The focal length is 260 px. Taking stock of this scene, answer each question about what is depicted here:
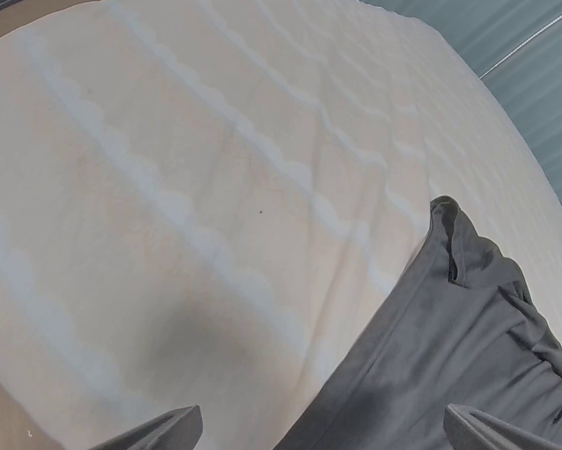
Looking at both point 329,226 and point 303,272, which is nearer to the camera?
point 303,272

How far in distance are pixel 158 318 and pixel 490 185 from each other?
1.542 ft

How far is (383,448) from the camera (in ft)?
0.338

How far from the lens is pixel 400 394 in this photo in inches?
4.76

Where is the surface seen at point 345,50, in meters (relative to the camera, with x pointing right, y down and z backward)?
(0.075, -0.230, -0.317)

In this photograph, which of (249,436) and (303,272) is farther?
(303,272)

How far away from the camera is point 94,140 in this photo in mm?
134

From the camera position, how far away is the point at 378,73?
1.068 feet

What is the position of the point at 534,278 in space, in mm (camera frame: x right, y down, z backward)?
(410, 66, -308)

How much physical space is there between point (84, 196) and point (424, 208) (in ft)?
0.815

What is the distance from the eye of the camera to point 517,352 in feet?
0.669

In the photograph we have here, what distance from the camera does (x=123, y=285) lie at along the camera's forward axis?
0.109m

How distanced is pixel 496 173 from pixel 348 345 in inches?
18.73

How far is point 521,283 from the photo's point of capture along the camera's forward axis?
0.214 meters

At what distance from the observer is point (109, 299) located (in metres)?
0.104

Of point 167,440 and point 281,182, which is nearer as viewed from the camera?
point 167,440

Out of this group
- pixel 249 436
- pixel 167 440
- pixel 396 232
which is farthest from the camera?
pixel 396 232

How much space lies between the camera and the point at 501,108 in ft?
2.864

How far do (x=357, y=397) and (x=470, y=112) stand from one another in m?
0.643

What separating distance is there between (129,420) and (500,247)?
408 millimetres

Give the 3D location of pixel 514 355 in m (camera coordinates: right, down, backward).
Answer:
(0.257, 0.134, -0.198)

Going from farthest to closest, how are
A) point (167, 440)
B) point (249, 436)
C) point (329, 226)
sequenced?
point (329, 226)
point (249, 436)
point (167, 440)

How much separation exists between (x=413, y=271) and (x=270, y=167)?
125mm
